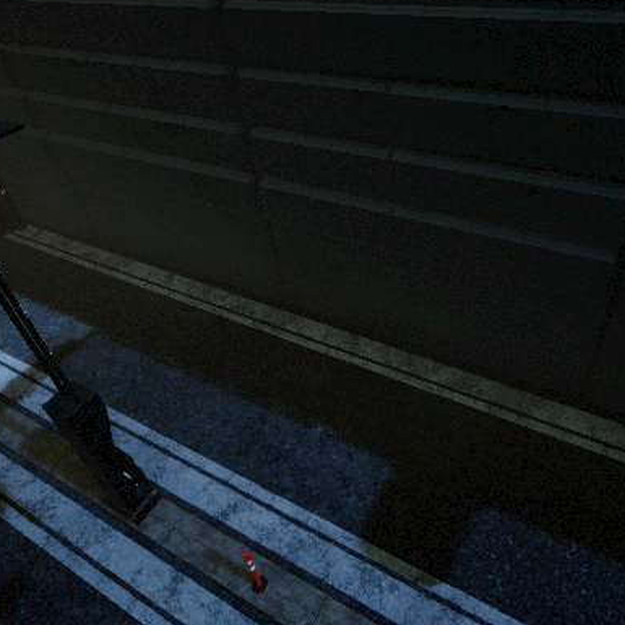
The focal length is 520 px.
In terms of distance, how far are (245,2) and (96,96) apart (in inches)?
170

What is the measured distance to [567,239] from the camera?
6.67 metres

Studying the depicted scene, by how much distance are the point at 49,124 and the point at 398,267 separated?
27.2 feet

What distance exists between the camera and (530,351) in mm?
8404

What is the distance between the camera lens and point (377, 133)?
714cm

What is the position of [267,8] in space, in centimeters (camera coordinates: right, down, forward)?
(-60, -411, 687)

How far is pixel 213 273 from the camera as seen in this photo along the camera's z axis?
12.1m

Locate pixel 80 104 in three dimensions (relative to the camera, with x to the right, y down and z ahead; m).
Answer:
(-4.59, -4.17, 10.49)

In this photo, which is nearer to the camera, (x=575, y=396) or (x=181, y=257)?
(x=575, y=396)

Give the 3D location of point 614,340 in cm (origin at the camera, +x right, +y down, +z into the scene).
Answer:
(446, 39, 739)

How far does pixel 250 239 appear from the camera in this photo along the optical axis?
34.6ft

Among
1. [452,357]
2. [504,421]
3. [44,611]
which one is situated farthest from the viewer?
[452,357]

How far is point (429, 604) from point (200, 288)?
26.3 ft

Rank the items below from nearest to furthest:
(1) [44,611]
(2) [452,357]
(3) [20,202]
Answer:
(1) [44,611]
(2) [452,357]
(3) [20,202]

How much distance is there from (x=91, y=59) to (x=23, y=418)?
6594 millimetres

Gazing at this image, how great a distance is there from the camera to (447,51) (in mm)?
5915

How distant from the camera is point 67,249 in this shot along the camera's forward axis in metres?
14.1

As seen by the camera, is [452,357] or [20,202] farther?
[20,202]

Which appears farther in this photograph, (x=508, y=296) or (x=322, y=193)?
(x=322, y=193)

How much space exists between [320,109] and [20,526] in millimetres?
7671

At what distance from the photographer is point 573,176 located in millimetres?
6225

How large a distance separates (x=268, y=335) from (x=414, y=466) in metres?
4.08

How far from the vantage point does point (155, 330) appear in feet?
36.9
